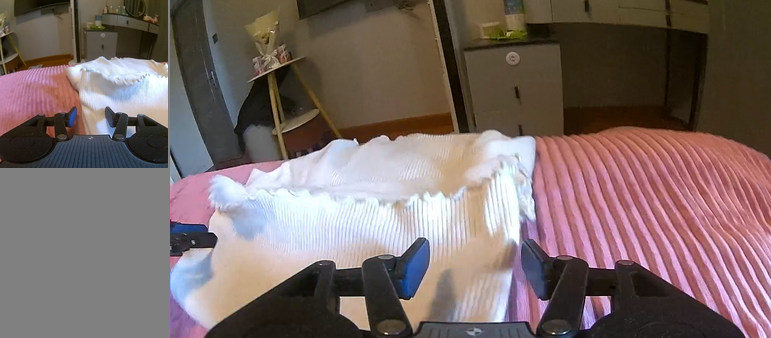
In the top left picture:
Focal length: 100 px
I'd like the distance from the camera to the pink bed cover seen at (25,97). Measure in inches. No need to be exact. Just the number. 9
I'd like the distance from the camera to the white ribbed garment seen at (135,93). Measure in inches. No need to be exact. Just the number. 7
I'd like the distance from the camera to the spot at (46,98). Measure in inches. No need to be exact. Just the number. 9
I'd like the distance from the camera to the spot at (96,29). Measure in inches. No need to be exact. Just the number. 44
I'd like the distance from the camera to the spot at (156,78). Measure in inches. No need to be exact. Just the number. 8
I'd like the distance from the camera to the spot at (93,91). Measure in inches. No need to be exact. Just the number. 7
